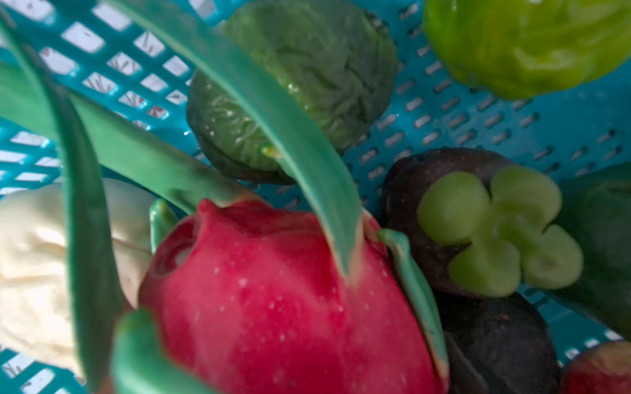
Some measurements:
<question>Need depth of the teal basket at (503, 126) from the camera. (Unit: centimetres) Number only.</question>
<answer>13.7</answer>
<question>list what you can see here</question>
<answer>A teal basket holding a dragon fruit, a wrinkled dark green round item, a yellow-green item, a cream-coloured item, a dark purple item with a green lobed top, and a few other dark or reddish produce pieces.</answer>
<question>Which is closer: the spot at (317, 70), the spot at (15, 270)?</question>
<answer>spot at (317, 70)</answer>
<question>For this image, determine the depth of the spot at (480, 163). (Unit: centimetres) Number only.</question>
<answer>11.0</answer>
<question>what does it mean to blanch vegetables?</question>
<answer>boil briefly, then chill in ice water</answer>
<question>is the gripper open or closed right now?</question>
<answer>Can't tell, no gripper fingers are visible in the shot.</answer>
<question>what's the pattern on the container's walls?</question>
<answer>rows of small cut-out holes</answer>
